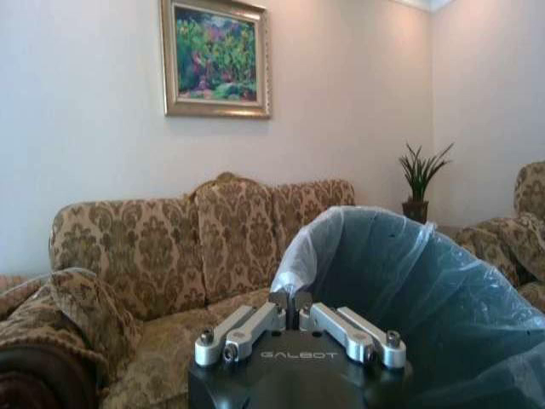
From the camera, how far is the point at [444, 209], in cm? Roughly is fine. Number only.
324
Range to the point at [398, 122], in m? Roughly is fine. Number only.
3.00
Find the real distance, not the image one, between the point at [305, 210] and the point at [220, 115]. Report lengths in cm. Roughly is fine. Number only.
83
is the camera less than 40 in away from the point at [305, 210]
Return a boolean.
False
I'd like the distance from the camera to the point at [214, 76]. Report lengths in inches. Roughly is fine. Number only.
81
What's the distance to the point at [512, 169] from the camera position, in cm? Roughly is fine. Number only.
261
